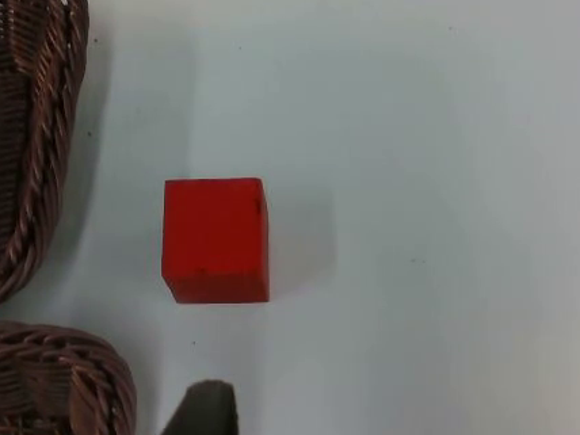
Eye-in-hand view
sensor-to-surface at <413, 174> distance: 45.6 cm.
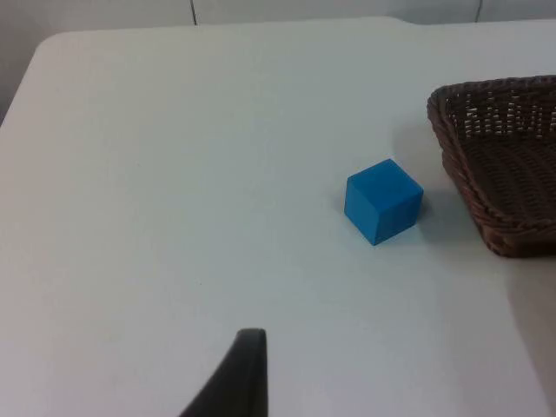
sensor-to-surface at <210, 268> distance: 47.6 cm.
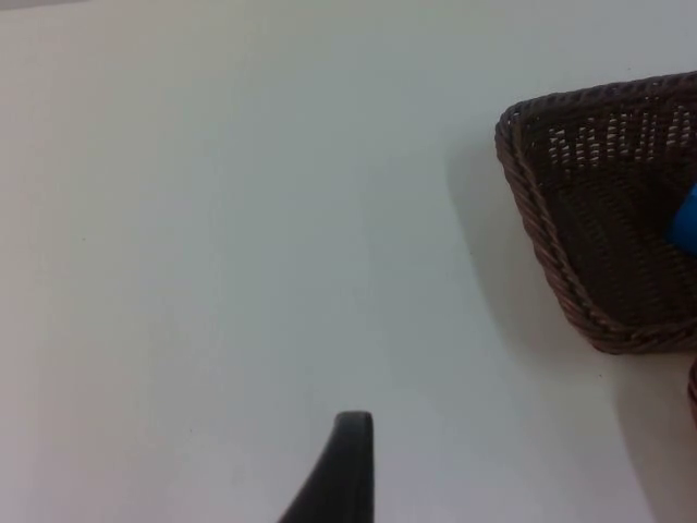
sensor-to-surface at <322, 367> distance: 43.1 cm.
